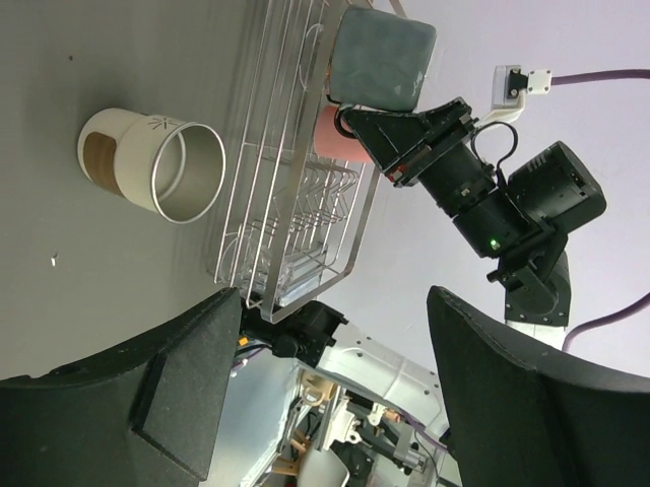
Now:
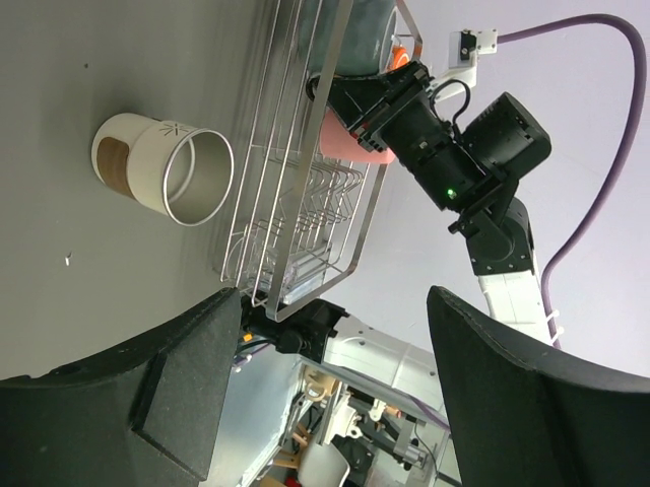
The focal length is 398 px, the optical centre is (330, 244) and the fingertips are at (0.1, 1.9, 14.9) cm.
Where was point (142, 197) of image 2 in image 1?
[130, 194]
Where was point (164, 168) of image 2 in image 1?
[152, 163]
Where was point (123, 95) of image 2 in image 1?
[111, 91]
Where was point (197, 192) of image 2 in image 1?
[188, 189]
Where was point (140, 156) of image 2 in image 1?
[128, 151]
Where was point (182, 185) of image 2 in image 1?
[172, 182]
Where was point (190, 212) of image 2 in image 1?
[181, 210]
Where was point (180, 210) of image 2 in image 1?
[170, 208]
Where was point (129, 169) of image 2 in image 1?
[116, 165]
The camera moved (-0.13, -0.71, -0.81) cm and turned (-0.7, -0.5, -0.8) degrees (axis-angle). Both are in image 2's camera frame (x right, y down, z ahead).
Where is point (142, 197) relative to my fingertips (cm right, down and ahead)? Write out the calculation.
Match in image 1: (130, 194)
Lens distortion: small, but the point shifts too little to triangulate reliably
Depth by eye ~ 29.2 cm
Right of the camera = (x - centre x) * depth / focal length = (142 - 330) * 29.2 / 398 = -13.8 cm
Down from the camera = (y - centre y) * depth / focal length = (197 - 244) * 29.2 / 398 = -3.4 cm
From the fingertips = (right, down, depth) - fingertips = (-13.8, -3.4, 29.2) - (0.1, 1.9, 14.9) = (-13.9, -5.3, 14.3) cm
Is that point where the fingertips would close? no
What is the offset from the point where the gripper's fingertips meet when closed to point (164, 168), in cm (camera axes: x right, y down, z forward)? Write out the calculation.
Match in image 1: (152, 163)
Lens distortion: small, but the point shifts too little to triangulate reliably
Depth by eye ~ 27.2 cm
Right of the camera = (x - centre x) * depth / focal length = (164 - 330) * 27.2 / 398 = -11.3 cm
Down from the camera = (y - centre y) * depth / focal length = (168 - 244) * 27.2 / 398 = -5.2 cm
From the fingertips = (right, down, depth) - fingertips = (-11.3, -5.2, 27.2) - (0.1, 1.9, 14.9) = (-11.4, -7.1, 12.3) cm
Is that point where the fingertips would close? no
